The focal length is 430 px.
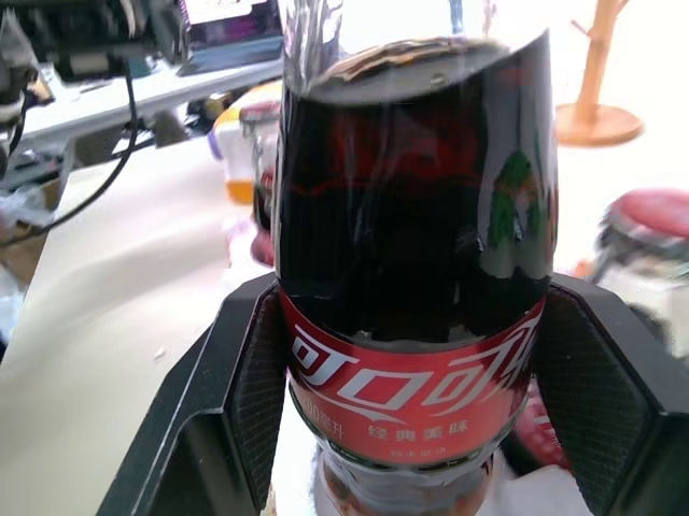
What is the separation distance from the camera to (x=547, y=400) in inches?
3.03

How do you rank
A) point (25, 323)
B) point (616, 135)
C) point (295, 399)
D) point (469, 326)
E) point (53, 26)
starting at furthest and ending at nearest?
point (616, 135) → point (25, 323) → point (53, 26) → point (295, 399) → point (469, 326)

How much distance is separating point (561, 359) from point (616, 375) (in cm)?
1.2

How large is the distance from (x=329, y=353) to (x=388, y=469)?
26 millimetres

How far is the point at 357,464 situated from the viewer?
77mm

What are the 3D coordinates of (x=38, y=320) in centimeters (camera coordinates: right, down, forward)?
(-28.1, 5.8, 39.2)

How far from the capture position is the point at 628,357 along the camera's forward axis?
0.199 ft

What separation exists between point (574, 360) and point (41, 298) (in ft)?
1.594

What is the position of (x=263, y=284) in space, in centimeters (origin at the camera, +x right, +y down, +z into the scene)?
(-1.5, 0.5, 8.1)

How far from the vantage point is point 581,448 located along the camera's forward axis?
0.068 metres

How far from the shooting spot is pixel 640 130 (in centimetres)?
54.2

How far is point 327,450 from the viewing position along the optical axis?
3.37 inches

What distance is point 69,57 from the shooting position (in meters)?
0.226

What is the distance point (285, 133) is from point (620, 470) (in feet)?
0.229

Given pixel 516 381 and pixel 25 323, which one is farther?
pixel 25 323

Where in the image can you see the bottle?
(413, 270)

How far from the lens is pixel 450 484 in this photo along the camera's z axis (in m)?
0.086

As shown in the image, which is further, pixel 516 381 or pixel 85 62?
pixel 85 62
